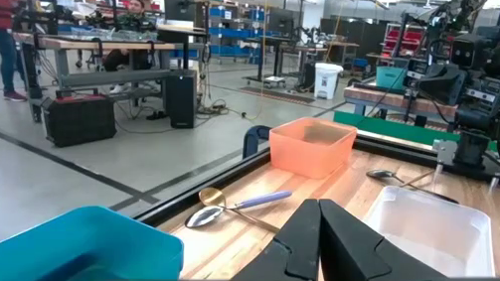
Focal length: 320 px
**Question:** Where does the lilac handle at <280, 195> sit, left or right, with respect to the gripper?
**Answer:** Left, judging by the image.

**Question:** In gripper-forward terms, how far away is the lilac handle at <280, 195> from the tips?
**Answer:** 350 millimeters.

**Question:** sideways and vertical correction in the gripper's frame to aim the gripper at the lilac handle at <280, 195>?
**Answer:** It's 26 millimeters to the left and 166 millimeters down in the gripper's frame.

